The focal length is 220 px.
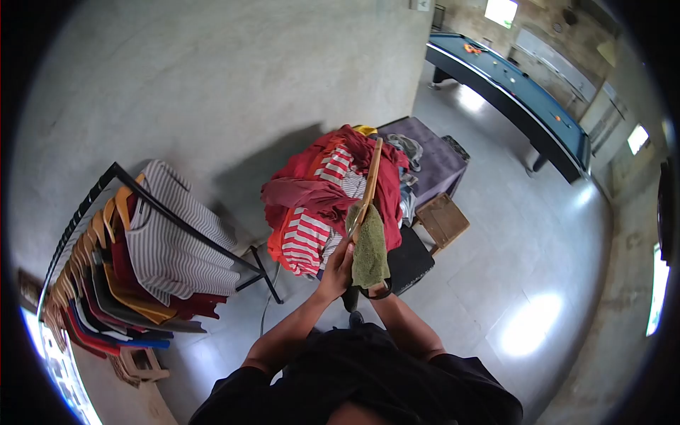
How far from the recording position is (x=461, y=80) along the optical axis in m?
2.046

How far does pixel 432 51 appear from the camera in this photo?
1.932 metres

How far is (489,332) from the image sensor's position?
3.947 ft

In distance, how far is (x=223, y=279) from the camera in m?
0.874

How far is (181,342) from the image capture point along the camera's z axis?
1078mm

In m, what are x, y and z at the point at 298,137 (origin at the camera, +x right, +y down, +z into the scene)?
(-0.214, -0.362, 1.009)

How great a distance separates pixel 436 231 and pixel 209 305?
48.44 inches

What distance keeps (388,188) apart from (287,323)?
64.6cm

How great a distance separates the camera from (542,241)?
5.057 feet

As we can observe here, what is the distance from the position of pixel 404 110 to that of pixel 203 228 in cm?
132.8

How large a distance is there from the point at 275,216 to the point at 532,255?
2.193 m

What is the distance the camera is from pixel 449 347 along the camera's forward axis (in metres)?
1.271

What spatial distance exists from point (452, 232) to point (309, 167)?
839mm

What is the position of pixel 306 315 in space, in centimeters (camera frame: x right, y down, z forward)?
(-7.0, 20.4, 39.0)

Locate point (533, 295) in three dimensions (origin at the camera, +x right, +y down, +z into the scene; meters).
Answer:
(1.680, 0.739, 1.249)

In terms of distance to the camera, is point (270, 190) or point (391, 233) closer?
point (270, 190)

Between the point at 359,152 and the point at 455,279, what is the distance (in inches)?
50.04

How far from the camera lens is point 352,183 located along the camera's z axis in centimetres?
75.7

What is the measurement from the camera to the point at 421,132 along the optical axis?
1249mm
